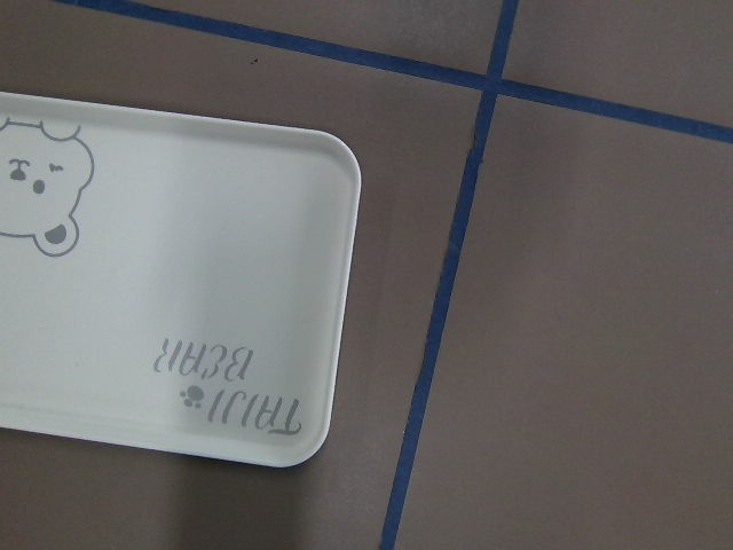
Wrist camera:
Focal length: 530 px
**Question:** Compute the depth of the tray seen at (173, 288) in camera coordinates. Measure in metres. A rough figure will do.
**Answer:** It's roughly 0.36 m from the lens.

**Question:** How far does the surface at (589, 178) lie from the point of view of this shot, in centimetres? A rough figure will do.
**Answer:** About 35 cm.

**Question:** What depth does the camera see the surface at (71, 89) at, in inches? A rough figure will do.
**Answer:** The surface at (71, 89) sits about 14 in away.

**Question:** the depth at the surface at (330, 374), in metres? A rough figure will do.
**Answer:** I'd say 0.36 m.

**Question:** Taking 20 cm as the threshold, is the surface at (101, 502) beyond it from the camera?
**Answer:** Yes

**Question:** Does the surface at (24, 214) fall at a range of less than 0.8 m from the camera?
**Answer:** Yes

